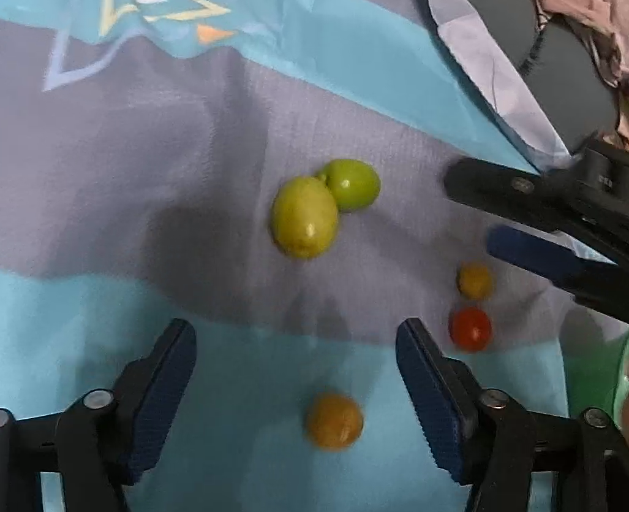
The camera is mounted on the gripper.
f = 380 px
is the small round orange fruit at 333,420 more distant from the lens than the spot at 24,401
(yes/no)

yes

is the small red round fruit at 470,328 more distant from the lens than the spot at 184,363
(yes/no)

yes

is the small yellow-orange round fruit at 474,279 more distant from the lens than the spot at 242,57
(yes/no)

yes

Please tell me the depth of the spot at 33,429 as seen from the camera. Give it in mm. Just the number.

64

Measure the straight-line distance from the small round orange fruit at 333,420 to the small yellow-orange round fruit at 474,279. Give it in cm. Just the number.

15.2

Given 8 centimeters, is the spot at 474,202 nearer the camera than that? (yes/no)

no

